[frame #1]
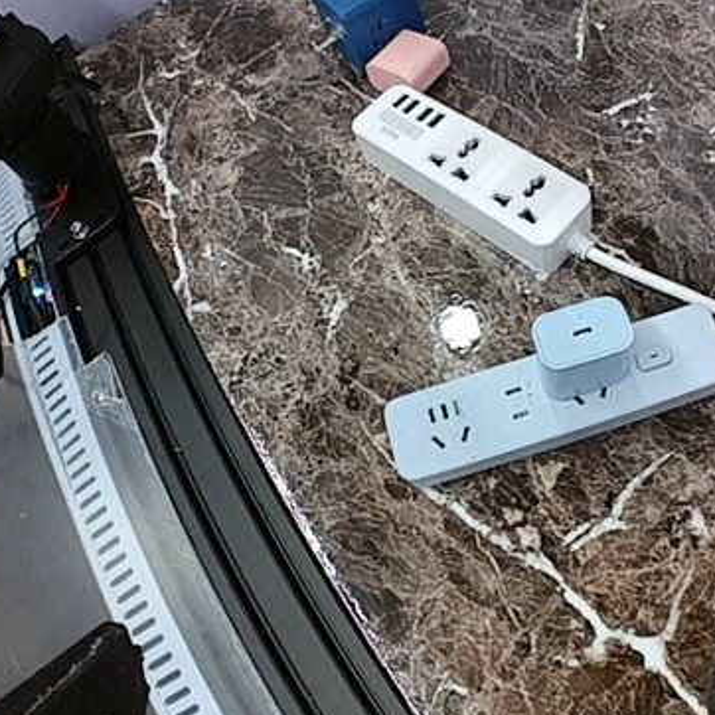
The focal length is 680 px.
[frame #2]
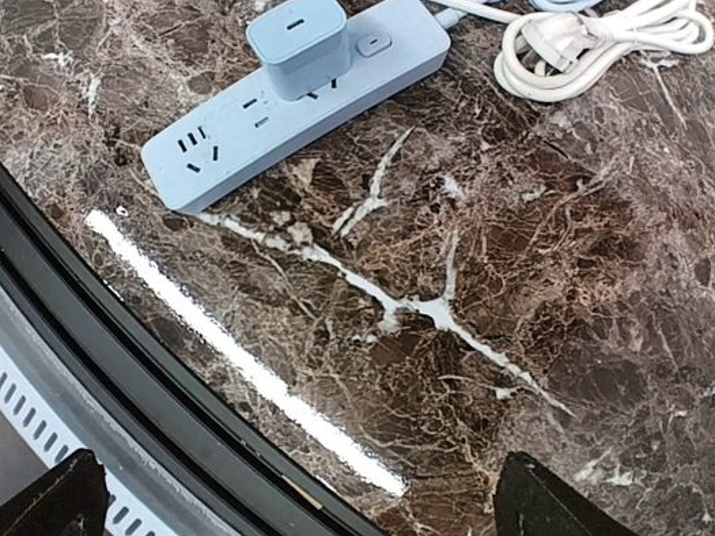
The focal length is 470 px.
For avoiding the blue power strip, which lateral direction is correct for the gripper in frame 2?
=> right
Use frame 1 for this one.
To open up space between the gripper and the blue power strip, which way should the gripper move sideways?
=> left
